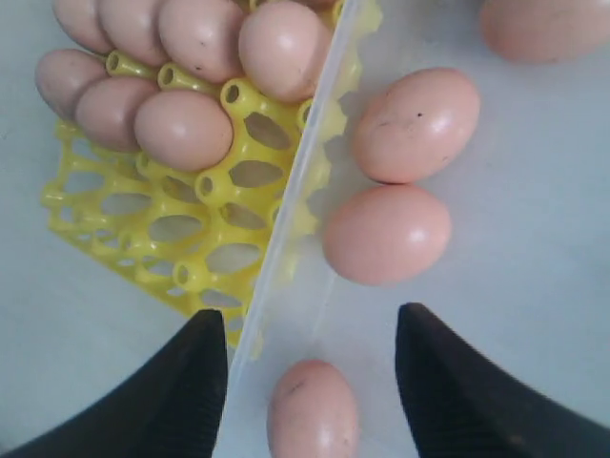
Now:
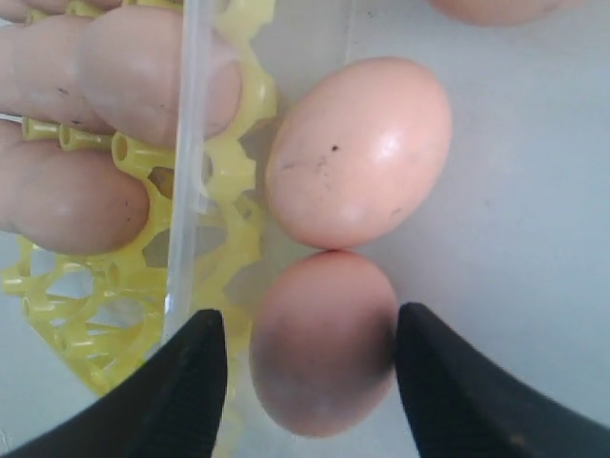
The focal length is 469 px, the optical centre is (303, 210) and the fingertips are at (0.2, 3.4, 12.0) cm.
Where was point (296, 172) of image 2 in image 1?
[390, 127]
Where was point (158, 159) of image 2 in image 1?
[260, 107]
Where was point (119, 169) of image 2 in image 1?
[224, 108]
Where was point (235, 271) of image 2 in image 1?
[313, 191]
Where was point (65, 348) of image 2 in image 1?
[125, 248]
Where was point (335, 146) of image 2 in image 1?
[420, 113]
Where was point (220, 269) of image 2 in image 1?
[308, 188]
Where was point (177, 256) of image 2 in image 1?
[300, 173]
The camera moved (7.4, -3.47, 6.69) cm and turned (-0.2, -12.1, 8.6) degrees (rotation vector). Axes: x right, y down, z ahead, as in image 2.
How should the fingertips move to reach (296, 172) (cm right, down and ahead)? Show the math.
Same point in image 1: (390, 127)
Lens distortion: small
With the camera's turn undone = (390, 127) rotated by (0.2, 12.1, -8.6) degrees = (483, 100)
Disparity in x = 483 - 296 = 187 px
Pixels from centre = 483 - 303 = 180 px
Depth = (focal length · move right - pixels from centre · move ahead) / disparity = (469 · 7.4 - 180 · 6.69) / 187 = (3470.6 - 1204.2) / 187 = 2266.4 / 187 = 12.1 cm
Right of the camera = (x - centre x) · depth / focal length = (296 - 303) · 12.1 / 469 = -0.2 cm
Down from the camera = (y - centre y) · depth / focal length = (172 - 210) · 12.1 / 469 = -1.0 cm
Offset = (right, down, depth) - fingertips = (-0.2, -1.0, 12.1) - (0.2, 3.4, 12.0) = (-0.4, -4.4, 0.1) cm
Would closing now pinch that exact spot? no
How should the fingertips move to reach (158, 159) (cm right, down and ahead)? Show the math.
Same point in image 1: (260, 107)
Lens distortion: small
With the camera's turn undone = (260, 107) rotated by (0.2, 12.1, -8.6) degrees = (344, 105)
Disparity in x = 344 - 158 = 186 px
Pixels from centre = 344 - 303 = 41 px
Depth = (focal length · move right - pixels from centre · move ahead) / disparity = (469 · 7.4 - 41 · 6.69) / 186 = (3470.6 - 274.29) / 186 = 3196.31 / 186 = 17.2 cm
Right of the camera = (x - centre x) · depth / focal length = (158 - 303) · 17.2 / 469 = -5.3 cm
Down from the camera = (y - centre y) · depth / focal length = (159 - 210) · 17.2 / 469 = -1.9 cm
Offset = (right, down, depth) - fingertips = (-5.3, -1.9, 17.2) - (0.2, 3.4, 12.0) = (-5.5, -5.3, 5.2) cm
Would closing now pinch that exact spot? no
